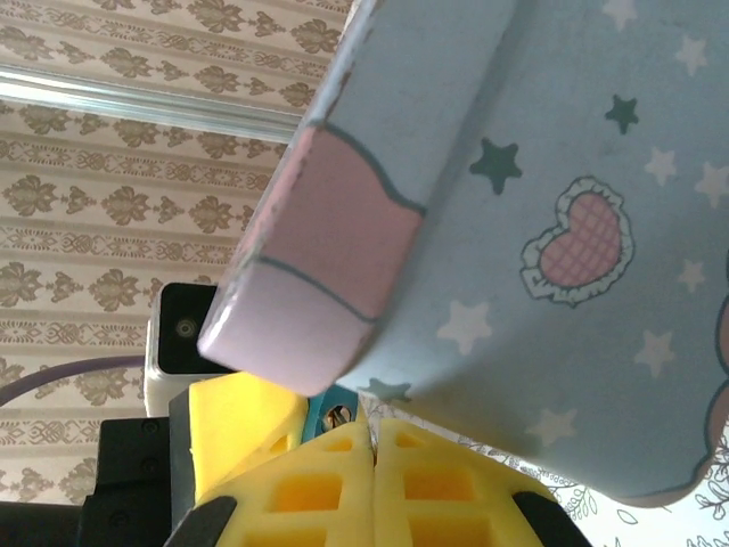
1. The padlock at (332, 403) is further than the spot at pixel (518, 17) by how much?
5.3 centimeters
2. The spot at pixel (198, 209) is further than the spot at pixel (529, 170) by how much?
70.0 centimeters
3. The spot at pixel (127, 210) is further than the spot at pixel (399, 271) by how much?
66.5 centimeters
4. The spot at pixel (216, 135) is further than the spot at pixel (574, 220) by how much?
73.5 centimeters
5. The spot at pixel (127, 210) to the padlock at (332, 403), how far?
74.1 centimeters
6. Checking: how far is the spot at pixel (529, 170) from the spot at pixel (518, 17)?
2.0 centimeters
